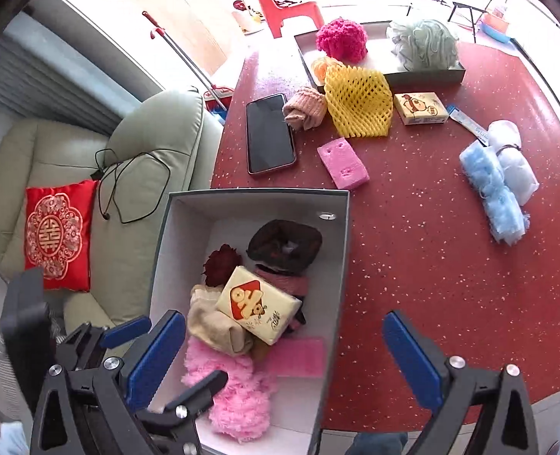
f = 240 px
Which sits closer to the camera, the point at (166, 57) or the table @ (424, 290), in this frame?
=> The nearer one is the table @ (424, 290).
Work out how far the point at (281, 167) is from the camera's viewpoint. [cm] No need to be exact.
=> That's 33 cm.
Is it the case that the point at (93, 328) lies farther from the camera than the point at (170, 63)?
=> no
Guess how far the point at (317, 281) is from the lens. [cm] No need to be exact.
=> Looks like 28 cm.
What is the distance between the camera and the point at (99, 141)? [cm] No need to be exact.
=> Depth: 80 cm.
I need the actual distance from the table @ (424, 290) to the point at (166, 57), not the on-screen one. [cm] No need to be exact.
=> About 125 cm, straight-line.
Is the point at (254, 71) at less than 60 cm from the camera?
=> yes
